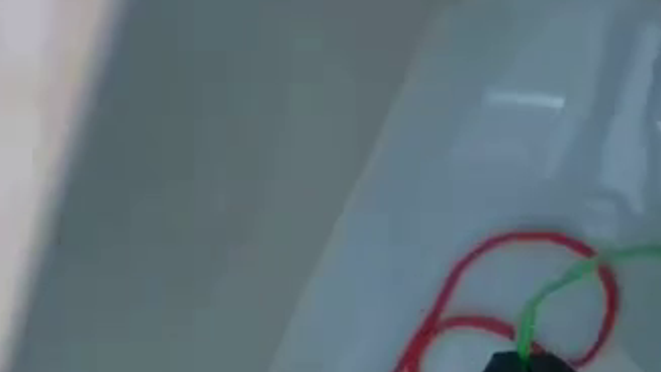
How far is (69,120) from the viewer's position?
0.745 feet

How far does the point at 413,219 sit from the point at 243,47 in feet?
0.22

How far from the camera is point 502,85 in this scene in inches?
5.93

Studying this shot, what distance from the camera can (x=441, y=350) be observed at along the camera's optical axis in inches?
6.30

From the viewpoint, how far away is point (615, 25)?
0.448 feet

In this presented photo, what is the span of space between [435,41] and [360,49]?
20mm

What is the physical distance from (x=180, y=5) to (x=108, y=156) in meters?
0.05

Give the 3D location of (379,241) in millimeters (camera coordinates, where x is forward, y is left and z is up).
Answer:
(169, -13, -14)

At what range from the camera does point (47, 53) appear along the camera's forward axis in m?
0.23

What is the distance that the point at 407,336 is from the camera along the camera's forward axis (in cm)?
16.5

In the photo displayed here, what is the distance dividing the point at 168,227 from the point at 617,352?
0.439ft

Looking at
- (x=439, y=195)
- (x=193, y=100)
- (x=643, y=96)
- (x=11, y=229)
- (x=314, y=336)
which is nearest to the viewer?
(x=643, y=96)

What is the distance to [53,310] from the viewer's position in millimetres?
232

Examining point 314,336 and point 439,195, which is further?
point 314,336

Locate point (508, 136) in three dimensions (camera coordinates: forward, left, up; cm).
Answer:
(15.0, -4.1, 1.2)

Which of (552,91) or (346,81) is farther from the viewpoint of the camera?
(346,81)

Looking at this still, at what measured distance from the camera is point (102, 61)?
0.718ft

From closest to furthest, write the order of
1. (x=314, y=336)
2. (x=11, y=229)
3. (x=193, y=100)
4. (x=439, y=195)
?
(x=439, y=195) → (x=314, y=336) → (x=193, y=100) → (x=11, y=229)

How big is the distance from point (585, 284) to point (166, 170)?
12.6 cm

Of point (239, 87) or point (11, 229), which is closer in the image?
point (239, 87)

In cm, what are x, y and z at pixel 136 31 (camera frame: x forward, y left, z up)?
(21.1, 5.5, 4.4)

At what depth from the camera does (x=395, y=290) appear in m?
0.17
